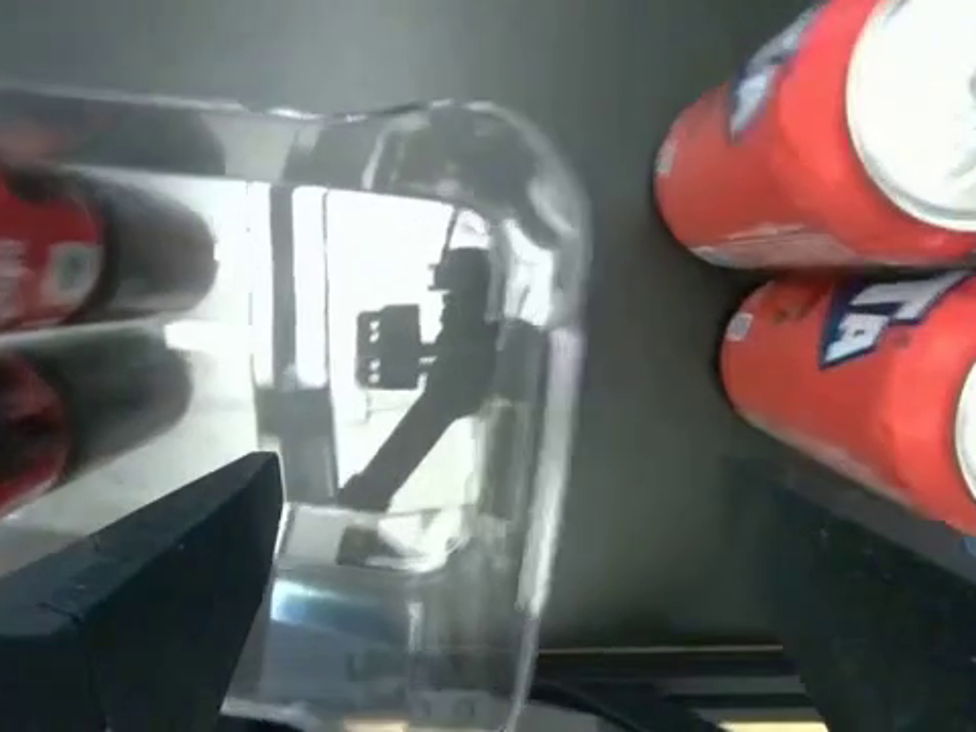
### Estimate how far the can at (x=885, y=145) sits to the left or right of the gripper tips. Reply in plain English.
It's 7.2 cm to the right.

### How far is the can at (x=885, y=145) beyond where the jaws currently end, along the gripper axis? Reply in plain English.
3.3 cm forward.

### What's the tool-frame vertical offset between the gripper's line and the can at (x=885, y=145)? Reply in plain English.
A correction of 5.4 cm up.

